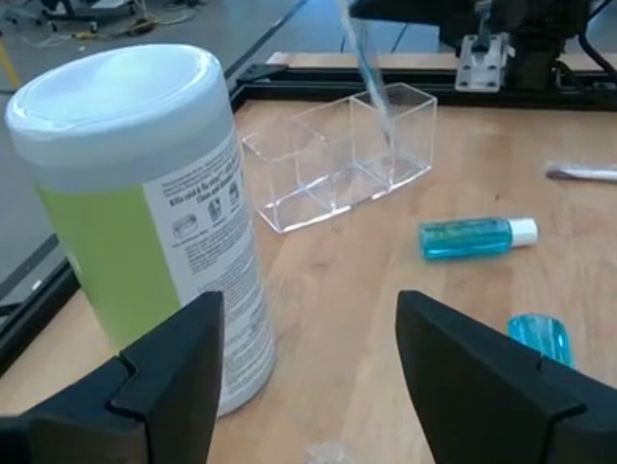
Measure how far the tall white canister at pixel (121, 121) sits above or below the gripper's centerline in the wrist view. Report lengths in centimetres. Up: 2.1 cm.
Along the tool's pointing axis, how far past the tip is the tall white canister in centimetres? 11.5 cm.
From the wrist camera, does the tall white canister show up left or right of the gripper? Left.
